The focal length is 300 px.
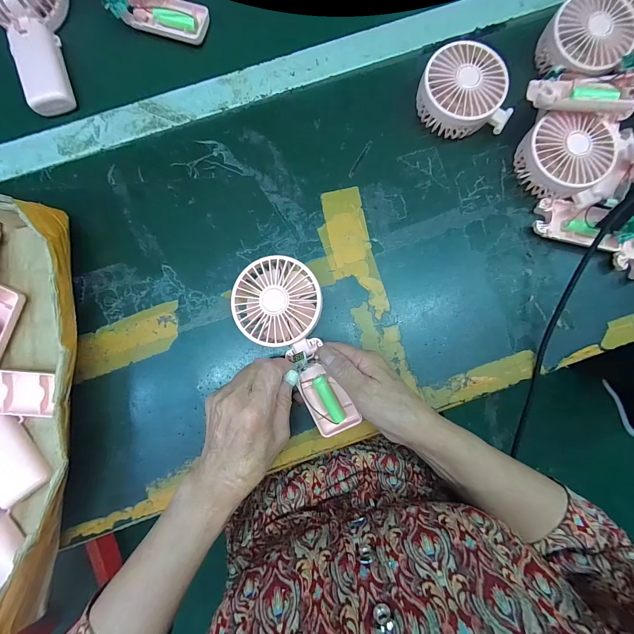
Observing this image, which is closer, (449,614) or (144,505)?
(449,614)

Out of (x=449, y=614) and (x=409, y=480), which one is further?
(x=409, y=480)

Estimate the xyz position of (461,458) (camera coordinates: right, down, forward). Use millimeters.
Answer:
(119, 117, 248)

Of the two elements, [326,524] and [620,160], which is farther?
[620,160]

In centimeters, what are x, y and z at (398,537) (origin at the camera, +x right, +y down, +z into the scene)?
(6.1, 16.6, 22.5)

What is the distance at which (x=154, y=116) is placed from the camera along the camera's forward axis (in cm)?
34.0

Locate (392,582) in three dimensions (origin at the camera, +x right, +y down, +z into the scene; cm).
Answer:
(5.0, 17.6, 19.9)

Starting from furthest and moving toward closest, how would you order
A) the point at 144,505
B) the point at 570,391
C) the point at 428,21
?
the point at 570,391, the point at 428,21, the point at 144,505

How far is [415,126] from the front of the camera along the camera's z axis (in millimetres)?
352

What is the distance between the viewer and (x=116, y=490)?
0.315 m

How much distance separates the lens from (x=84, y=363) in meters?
0.324

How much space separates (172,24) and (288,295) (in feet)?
1.154

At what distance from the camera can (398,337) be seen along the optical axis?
0.329 meters

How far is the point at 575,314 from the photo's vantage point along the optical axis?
33.5 cm

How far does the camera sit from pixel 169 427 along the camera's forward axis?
0.317 m

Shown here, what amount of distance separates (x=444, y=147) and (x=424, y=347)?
0.236 metres

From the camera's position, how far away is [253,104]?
347mm

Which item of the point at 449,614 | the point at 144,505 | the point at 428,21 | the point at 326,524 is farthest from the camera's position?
the point at 428,21

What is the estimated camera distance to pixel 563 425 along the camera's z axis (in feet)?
4.026

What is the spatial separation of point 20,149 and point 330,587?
526mm

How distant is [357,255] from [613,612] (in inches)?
13.33

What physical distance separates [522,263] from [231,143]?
35.9 cm

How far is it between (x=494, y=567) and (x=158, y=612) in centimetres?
24.4
